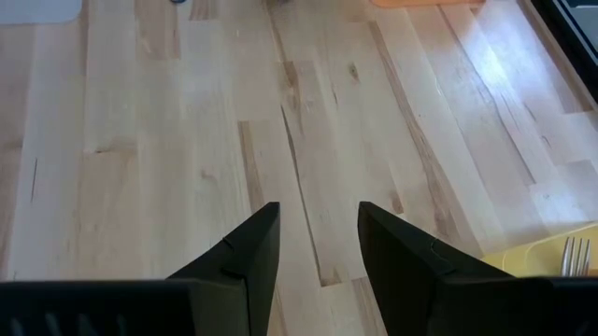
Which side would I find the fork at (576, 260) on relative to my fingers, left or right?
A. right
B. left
A
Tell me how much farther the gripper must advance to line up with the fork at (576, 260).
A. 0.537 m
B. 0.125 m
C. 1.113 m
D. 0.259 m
B
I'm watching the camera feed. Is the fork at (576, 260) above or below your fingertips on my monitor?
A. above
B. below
B
